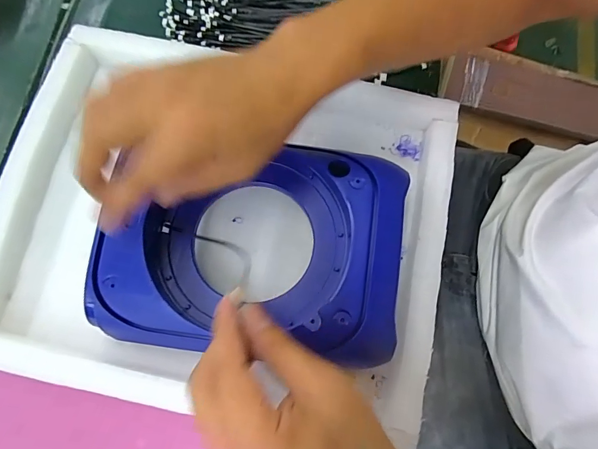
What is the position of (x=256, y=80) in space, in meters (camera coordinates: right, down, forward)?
(-0.026, -0.088, 0.239)

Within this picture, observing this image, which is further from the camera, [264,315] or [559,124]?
[559,124]

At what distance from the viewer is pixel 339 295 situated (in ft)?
0.892

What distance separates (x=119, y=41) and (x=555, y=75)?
920 millimetres

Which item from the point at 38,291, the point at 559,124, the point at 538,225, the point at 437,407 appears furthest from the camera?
the point at 559,124

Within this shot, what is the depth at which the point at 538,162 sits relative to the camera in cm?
45.6

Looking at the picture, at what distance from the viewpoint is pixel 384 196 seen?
300mm

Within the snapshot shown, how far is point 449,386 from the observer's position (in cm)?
42.4

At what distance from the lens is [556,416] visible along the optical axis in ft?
1.125

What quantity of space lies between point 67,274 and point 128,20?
0.269m

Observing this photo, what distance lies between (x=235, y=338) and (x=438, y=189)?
0.664ft

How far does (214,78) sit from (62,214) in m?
0.197

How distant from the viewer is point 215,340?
0.702 feet

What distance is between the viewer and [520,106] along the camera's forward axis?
870mm

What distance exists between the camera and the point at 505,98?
0.869 m

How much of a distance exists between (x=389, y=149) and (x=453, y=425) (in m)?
0.295

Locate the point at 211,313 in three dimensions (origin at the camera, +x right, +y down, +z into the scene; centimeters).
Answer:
(-6.5, 6.6, 29.1)

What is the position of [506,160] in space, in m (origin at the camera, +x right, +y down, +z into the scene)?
(0.278, -0.085, 0.524)

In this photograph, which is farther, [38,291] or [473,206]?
[473,206]

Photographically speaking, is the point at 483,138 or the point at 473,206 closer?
the point at 473,206

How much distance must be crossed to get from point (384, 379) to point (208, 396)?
6.30 inches

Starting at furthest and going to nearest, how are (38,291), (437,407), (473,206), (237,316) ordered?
(473,206), (437,407), (38,291), (237,316)

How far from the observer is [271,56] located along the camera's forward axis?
24.8cm
